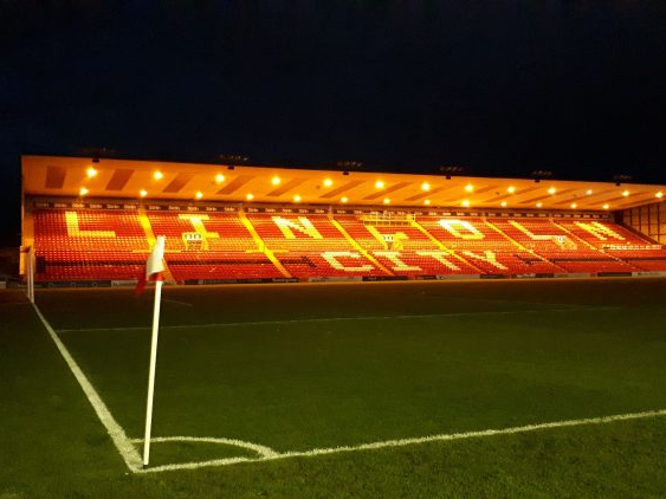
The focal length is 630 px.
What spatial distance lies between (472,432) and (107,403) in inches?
137

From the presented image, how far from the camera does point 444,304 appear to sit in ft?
64.2

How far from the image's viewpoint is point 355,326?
520 inches

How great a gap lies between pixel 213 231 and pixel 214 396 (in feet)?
127

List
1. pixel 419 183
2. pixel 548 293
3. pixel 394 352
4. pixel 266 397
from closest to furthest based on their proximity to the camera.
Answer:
1. pixel 266 397
2. pixel 394 352
3. pixel 548 293
4. pixel 419 183

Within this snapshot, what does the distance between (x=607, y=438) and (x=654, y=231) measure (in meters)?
56.1

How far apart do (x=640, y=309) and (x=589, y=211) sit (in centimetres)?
4327

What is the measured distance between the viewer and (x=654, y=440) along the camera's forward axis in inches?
180

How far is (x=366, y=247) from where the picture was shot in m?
46.7

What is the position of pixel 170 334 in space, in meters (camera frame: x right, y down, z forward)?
(-3.15, 1.64, 12.34)

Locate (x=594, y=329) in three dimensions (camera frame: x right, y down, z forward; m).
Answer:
(5.12, 1.56, 12.25)

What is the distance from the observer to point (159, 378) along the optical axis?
735 centimetres

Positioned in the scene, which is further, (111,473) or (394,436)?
(394,436)

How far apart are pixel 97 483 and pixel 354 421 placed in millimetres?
2113

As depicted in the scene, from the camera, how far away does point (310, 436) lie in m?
4.75

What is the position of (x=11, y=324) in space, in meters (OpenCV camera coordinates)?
(-7.48, 1.75, 14.83)

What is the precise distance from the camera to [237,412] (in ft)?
18.5

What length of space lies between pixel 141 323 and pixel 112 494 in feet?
37.4

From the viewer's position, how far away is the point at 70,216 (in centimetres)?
4204

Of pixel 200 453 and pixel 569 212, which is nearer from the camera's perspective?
pixel 200 453

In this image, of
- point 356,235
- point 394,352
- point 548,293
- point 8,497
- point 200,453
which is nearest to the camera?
point 8,497

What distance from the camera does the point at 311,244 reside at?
45.3m

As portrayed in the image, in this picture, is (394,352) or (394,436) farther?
(394,352)
